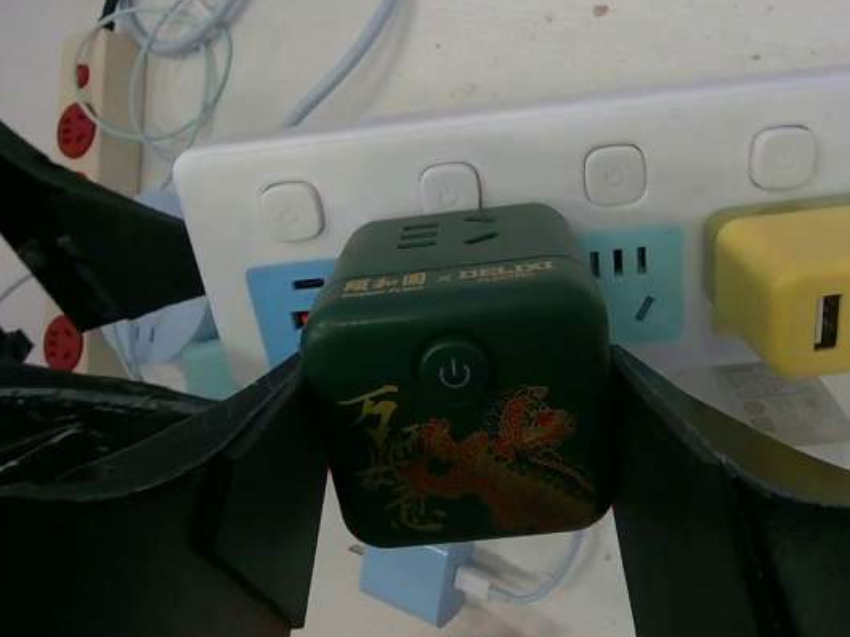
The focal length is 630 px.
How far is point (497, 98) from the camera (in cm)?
30.0
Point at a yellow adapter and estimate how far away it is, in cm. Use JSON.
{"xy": [831, 284], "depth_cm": 12.6}
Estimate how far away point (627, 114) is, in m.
0.15
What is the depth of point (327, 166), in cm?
15.9
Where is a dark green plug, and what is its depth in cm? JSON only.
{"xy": [456, 365], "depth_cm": 11.2}
